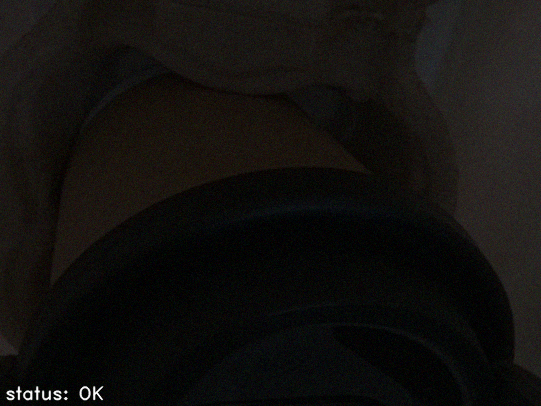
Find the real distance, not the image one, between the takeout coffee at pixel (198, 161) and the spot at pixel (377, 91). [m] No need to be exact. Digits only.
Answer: 0.05
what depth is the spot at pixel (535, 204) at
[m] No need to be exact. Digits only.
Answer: 0.23
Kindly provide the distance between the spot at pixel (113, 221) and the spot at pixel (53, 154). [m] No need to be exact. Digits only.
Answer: 0.05
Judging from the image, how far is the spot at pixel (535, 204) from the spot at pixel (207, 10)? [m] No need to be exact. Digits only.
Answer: 0.11
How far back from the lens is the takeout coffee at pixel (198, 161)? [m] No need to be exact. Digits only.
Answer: 0.14
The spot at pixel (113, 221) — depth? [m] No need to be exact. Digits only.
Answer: 0.14
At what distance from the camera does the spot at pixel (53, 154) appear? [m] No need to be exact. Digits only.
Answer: 0.18
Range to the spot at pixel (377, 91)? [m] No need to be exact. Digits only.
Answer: 0.18
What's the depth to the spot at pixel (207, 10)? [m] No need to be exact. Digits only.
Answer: 0.17
